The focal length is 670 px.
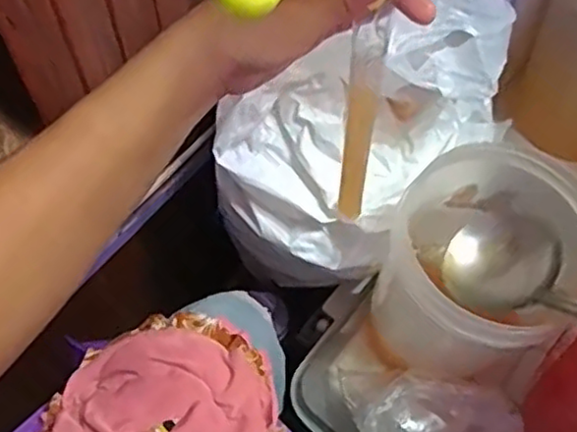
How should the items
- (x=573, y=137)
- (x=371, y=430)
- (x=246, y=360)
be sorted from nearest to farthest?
(x=246, y=360)
(x=371, y=430)
(x=573, y=137)

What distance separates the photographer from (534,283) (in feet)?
1.713

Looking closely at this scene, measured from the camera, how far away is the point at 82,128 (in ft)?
1.087

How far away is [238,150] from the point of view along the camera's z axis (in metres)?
0.629

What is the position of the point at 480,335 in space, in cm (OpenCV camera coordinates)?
(14.9, 9.3, 51.8)

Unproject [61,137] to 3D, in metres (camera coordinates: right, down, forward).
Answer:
(-0.111, -0.038, 0.331)

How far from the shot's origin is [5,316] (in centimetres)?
32.6

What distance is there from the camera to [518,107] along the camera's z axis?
763mm

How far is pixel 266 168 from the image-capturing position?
0.628m

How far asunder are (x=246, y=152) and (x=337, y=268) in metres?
0.141

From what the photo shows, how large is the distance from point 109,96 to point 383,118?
0.376 meters

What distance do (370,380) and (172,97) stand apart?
0.413 metres

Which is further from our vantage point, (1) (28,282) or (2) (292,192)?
(2) (292,192)

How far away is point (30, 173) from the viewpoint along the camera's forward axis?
0.327 metres

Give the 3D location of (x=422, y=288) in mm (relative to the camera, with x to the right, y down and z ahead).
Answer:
(109, 59, 543)

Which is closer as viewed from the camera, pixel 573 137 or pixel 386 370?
pixel 386 370

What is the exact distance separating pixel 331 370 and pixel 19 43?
0.410 metres

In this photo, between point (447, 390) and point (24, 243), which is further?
point (447, 390)

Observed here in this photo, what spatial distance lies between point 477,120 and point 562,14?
0.129 m

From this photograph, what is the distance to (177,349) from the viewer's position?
1.716ft

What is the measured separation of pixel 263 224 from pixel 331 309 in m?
0.197

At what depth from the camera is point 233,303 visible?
58.5 cm

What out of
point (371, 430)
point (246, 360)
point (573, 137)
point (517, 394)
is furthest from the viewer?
point (573, 137)
